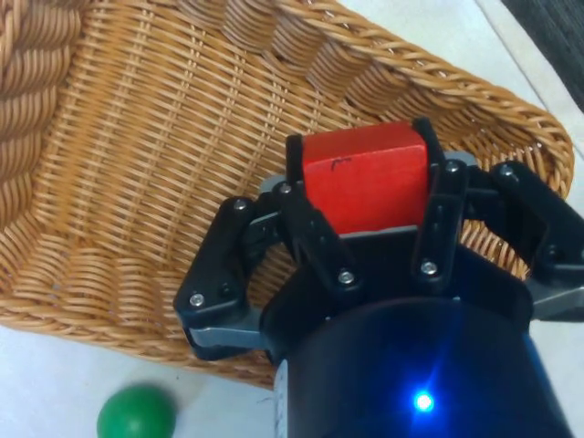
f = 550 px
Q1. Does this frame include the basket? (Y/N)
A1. Y

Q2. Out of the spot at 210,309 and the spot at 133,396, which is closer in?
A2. The spot at 210,309

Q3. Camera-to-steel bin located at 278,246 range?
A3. I can't answer that: there isn't a steel bin in the photo.

